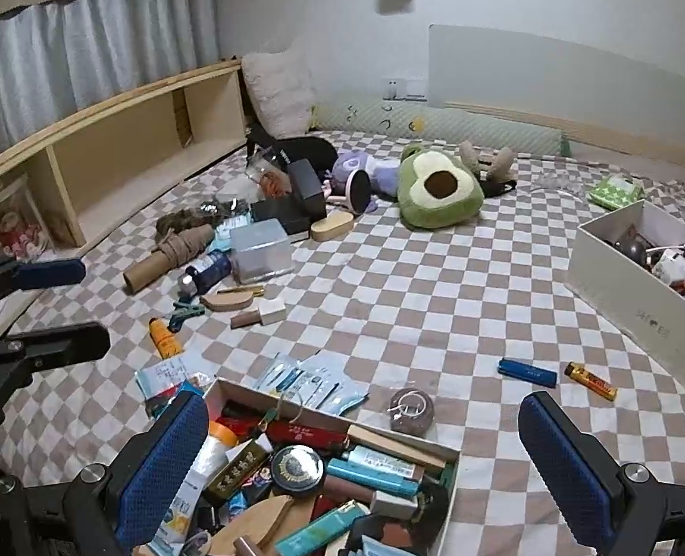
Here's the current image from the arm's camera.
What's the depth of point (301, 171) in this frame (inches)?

About 28 in

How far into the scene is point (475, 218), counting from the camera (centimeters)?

About 73 cm

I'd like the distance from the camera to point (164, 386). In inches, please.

About 16 in

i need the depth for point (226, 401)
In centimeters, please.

About 40 cm

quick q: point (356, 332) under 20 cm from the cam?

No

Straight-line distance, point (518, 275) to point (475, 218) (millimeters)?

About 201 mm

